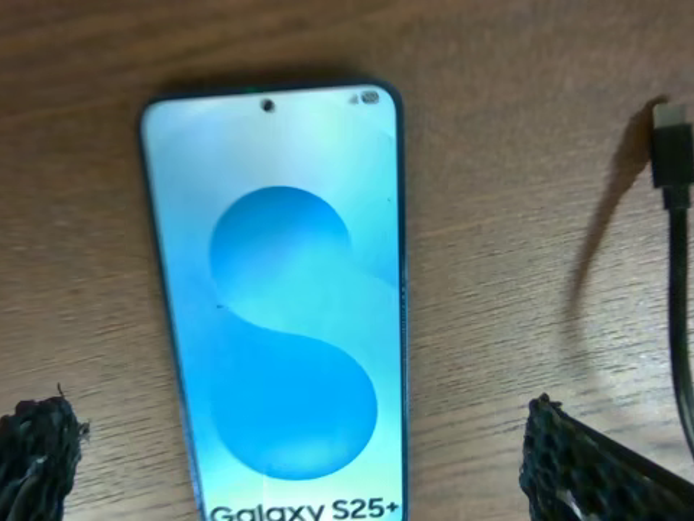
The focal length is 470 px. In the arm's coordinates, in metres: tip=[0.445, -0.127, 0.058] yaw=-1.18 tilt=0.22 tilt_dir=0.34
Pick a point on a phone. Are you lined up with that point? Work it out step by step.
Phone: pixel (275, 290)
Going straight down, the gripper lands at: (305, 326)
Offset right in the image ~ -0.009 m
Offset up in the image ~ 0.012 m
Image right, in the arm's axes = (cos(yaw), sin(yaw)) = (cos(-1.18), sin(-1.18)) = (0.381, -0.925)
Image up, in the arm's axes = (-sin(yaw), cos(yaw)) = (0.925, 0.381)
Move = offset right * image right + offset up * image up = -0.009 * (0.381, -0.925) + 0.012 * (0.925, 0.381) = (0.008, 0.013) m
Target = tip + move = (0.445, -0.127) + (0.008, 0.013) = (0.453, -0.114) m
Distance to move = sqrt(0.008**2 + 0.013**2) = 0.015 m
Lined up (within 0.02 m)? 0.015 < 0.02, so yes
